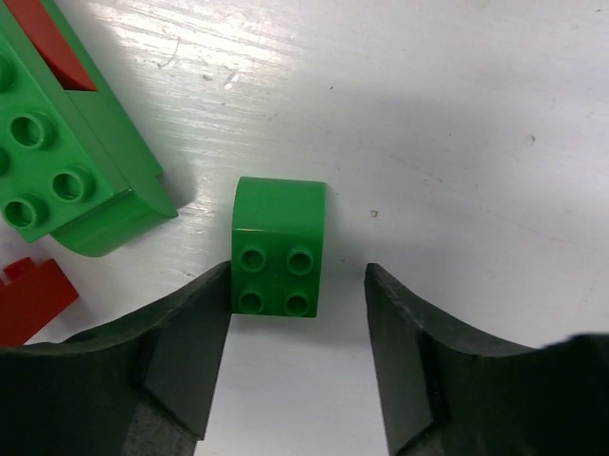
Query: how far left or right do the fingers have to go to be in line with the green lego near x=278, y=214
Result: Left 0.6 cm
